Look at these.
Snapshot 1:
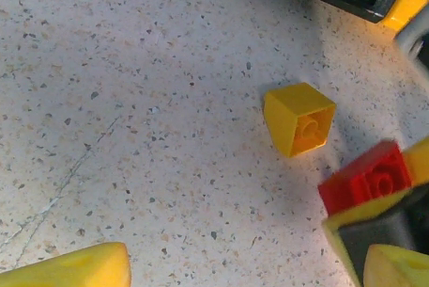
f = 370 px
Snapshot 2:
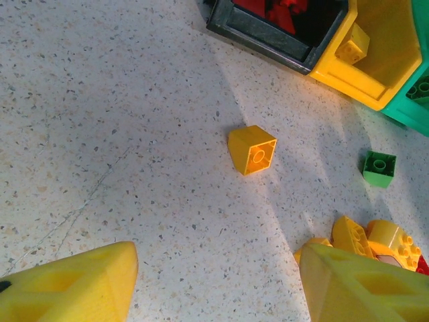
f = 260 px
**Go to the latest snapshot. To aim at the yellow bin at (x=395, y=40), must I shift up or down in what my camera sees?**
In the gripper's camera frame, the direction toward the yellow bin at (x=395, y=40) is up.

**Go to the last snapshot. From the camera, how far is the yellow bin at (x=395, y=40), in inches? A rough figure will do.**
The estimated depth of the yellow bin at (x=395, y=40) from the camera is 12 inches.

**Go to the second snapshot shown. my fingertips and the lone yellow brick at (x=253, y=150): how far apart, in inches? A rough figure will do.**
The separation between the fingertips and the lone yellow brick at (x=253, y=150) measures 6 inches.

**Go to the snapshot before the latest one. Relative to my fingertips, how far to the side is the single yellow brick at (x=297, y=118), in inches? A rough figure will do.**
The off-center distance of the single yellow brick at (x=297, y=118) from the gripper centerline is 1 inch right.

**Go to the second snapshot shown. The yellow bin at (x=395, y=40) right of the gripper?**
Yes

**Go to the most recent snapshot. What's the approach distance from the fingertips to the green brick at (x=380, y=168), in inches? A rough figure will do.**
Along the tool axis, the green brick at (x=380, y=168) sits beyond the tool tip by 8 inches.

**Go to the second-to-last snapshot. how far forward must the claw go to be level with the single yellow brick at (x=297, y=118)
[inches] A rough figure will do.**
The forward distance from the fingertips along the gripper's axis to the single yellow brick at (x=297, y=118) is 5 inches.

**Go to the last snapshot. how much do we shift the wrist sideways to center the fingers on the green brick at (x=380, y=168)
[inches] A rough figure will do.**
The TCP must translate sideways to align with the green brick at (x=380, y=168), by 8 inches right.

